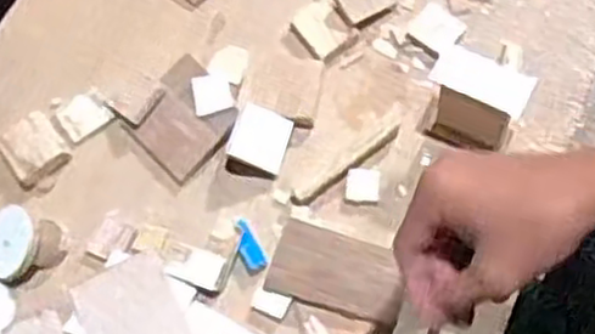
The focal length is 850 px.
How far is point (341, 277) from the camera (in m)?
0.68
